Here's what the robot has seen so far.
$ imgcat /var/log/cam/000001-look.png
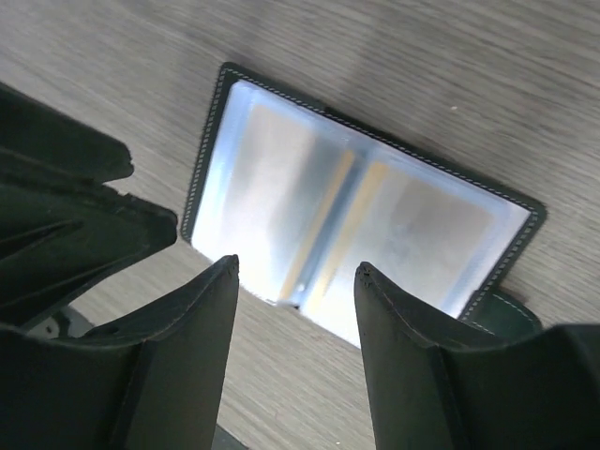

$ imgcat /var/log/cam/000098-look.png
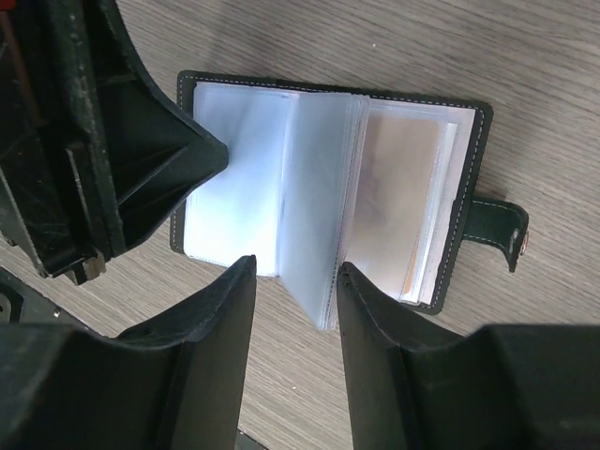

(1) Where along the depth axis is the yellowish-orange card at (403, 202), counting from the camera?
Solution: It's 17.0 centimetres away.
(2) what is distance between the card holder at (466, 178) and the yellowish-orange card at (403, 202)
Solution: Just about 2.9 centimetres.
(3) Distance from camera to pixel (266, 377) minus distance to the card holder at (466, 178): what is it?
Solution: Pixel (266, 377) is farther by 7.1 centimetres.
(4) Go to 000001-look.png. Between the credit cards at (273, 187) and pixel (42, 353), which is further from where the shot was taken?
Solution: The credit cards at (273, 187) is more distant.
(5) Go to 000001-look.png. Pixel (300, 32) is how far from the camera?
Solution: The camera is 16.1 centimetres from pixel (300, 32).
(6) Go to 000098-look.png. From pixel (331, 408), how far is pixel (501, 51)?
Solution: Close to 20.8 centimetres.
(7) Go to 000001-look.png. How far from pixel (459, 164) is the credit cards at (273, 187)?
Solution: I'd say 8.4 centimetres.
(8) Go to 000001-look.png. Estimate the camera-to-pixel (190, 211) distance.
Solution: About 21.0 centimetres.
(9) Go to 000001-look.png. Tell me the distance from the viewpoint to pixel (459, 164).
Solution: Roughly 15.1 centimetres.
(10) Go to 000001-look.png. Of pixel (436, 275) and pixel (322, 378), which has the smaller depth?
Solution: The nearer one is pixel (436, 275).
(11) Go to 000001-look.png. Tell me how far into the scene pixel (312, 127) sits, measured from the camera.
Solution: Maybe 16.2 centimetres.
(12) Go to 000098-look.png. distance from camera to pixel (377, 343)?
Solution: Roughly 7.4 centimetres.
